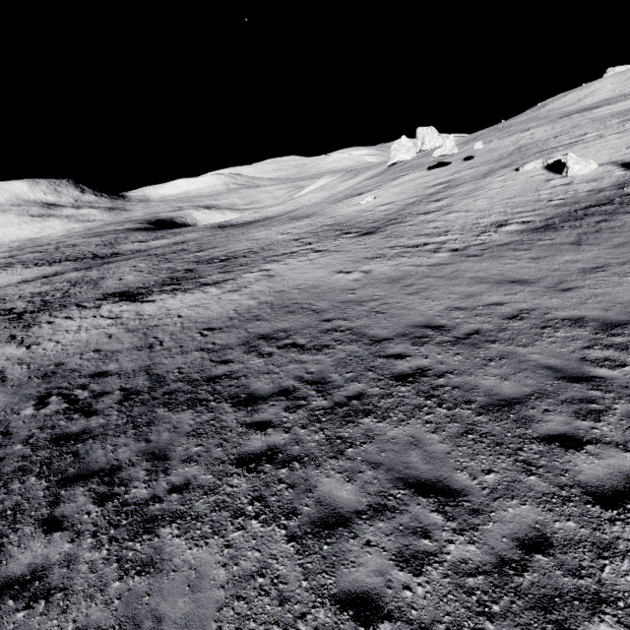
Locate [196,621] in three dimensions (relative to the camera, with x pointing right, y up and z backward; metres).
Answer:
(-1.51, -3.89, -4.00)

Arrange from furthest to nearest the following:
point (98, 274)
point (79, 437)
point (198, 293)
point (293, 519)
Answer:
point (98, 274) → point (198, 293) → point (79, 437) → point (293, 519)

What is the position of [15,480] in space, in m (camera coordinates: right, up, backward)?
(-6.88, -3.81, -7.23)

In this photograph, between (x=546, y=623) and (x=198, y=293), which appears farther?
(x=198, y=293)

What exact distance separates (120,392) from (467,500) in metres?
10.4

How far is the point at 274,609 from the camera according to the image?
13.0 feet

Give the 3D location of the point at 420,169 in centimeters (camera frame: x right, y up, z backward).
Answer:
(1563, 2145, -4653)

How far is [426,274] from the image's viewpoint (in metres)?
14.6

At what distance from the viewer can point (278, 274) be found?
21.4m

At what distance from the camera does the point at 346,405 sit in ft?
24.2

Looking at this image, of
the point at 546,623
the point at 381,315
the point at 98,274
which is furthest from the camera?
the point at 98,274

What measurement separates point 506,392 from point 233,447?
5.91 metres

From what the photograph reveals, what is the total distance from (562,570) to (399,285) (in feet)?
36.9

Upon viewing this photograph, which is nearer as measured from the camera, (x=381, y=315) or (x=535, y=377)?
(x=535, y=377)

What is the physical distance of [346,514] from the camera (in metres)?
4.92

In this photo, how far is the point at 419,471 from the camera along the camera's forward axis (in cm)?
535

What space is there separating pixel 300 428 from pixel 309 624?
3.46 m

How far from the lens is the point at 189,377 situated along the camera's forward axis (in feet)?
34.0

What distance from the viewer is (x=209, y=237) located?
56031mm

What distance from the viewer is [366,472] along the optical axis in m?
5.57

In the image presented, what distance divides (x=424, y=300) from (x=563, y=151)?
2674 cm

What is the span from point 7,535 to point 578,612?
29.3 feet

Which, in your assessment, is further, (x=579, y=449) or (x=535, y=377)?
(x=535, y=377)
